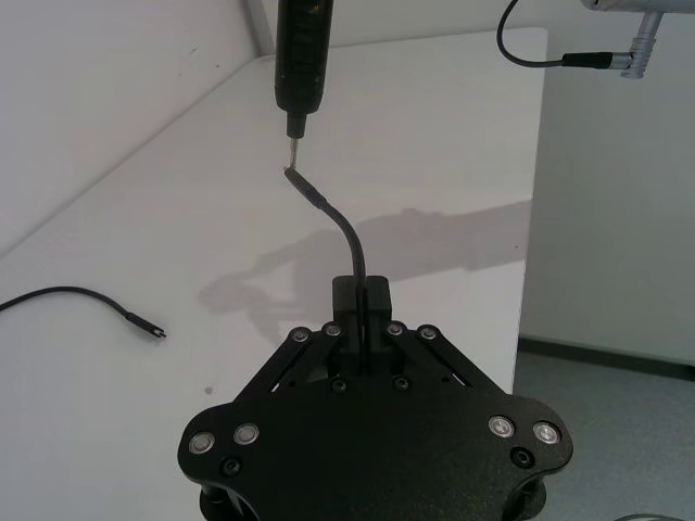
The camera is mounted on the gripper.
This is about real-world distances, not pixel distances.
Measured point to point, the spot at (425, 252) and the spot at (292, 477) are 25cm apart.
The scene depth at the spot at (292, 477) is 9cm.
The range from the camera to the spot at (425, 252) is 33cm.
The scene depth at the spot at (490, 452) is 10cm.
The estimated distance from the spot at (607, 46) to the spot at (152, 216) is 65cm.
